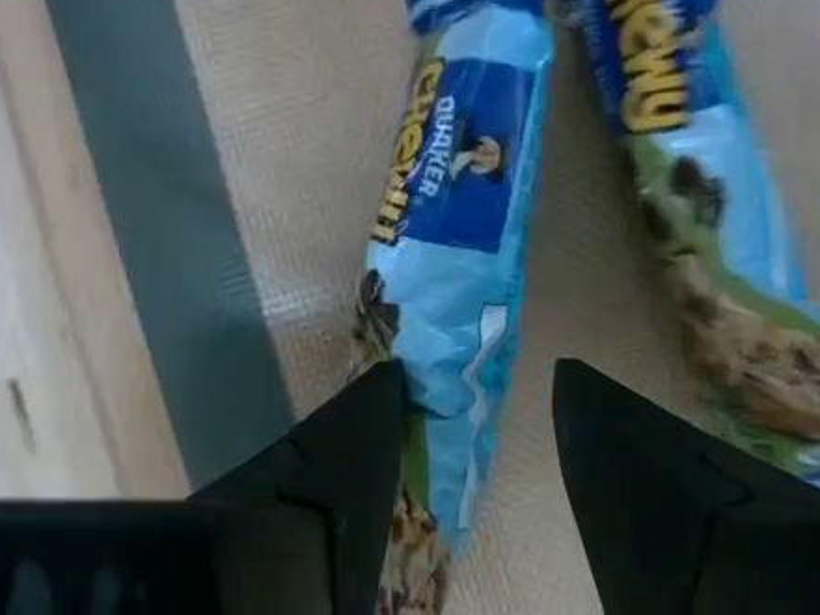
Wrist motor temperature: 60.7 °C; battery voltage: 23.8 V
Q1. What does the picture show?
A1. Two Quaker Chewy granola bars in blue wrappers lie on a tan surface, with the black fingers of an open gripper in front of them.

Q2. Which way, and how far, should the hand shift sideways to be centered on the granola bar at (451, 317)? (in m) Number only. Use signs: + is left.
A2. +0.006

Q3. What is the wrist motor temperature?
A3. 60.7 °C

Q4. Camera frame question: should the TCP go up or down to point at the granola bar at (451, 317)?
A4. up

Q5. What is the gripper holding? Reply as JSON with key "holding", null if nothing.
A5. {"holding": null}

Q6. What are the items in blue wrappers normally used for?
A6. Eating as a snack

